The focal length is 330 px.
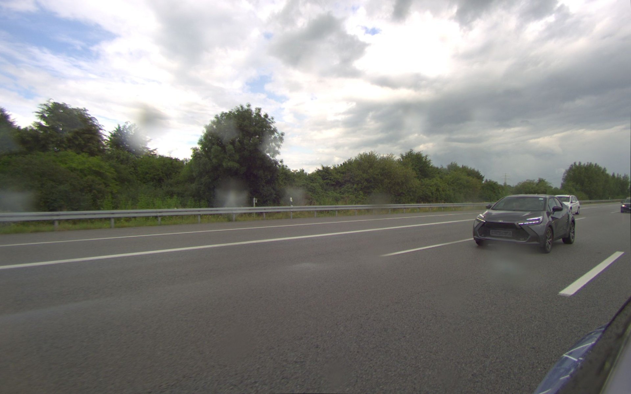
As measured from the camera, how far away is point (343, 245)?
931cm

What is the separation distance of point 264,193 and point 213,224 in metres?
15.2

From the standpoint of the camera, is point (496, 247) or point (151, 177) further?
point (151, 177)

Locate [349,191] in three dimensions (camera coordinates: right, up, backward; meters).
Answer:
(4.85, 0.23, -41.04)

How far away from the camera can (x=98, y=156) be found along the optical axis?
31.9 m

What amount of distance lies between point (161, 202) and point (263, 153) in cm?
855

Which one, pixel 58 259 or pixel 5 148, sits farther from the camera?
pixel 5 148

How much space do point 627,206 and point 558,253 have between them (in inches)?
1302

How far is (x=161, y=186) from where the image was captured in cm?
3323

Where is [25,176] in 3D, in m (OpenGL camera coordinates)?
(-17.80, 1.01, -20.32)

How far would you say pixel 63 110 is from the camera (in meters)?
30.7

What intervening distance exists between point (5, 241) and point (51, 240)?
49.4 inches

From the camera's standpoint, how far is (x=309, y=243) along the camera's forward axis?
9684mm

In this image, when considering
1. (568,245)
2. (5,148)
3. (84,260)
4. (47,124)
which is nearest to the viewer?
(84,260)

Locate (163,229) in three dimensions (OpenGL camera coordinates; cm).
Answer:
(-606, -142, -1337)

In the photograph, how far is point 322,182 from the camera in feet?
131

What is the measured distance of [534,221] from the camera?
8449 mm

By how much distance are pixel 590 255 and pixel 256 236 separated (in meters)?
9.27

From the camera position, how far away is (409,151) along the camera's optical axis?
56961 millimetres

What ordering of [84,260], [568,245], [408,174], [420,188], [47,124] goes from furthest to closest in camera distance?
[420,188]
[408,174]
[47,124]
[568,245]
[84,260]

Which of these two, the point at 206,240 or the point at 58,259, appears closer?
the point at 58,259

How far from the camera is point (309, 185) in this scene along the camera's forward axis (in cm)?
3782

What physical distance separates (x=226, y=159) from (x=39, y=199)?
11976 mm
